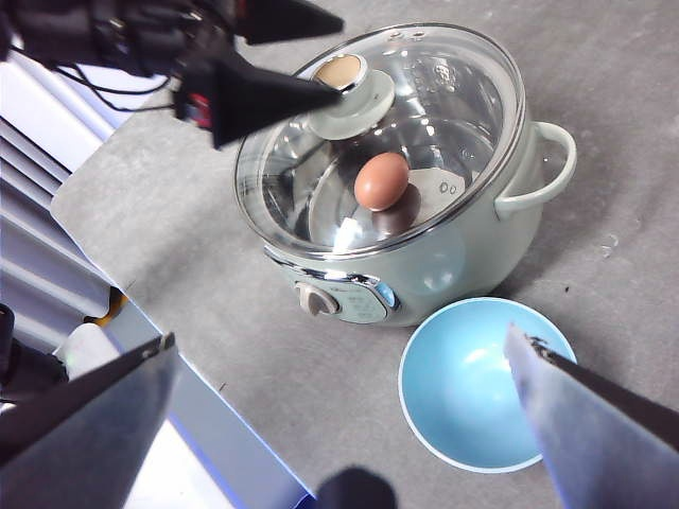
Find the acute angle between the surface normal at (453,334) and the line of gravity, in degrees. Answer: 66 degrees
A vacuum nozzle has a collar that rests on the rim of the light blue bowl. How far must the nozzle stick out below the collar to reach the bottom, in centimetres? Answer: 4 centimeters
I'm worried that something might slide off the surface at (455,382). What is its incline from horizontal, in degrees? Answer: 14 degrees
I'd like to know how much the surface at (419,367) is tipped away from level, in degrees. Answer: 62 degrees
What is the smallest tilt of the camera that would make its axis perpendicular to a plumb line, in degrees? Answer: 50 degrees
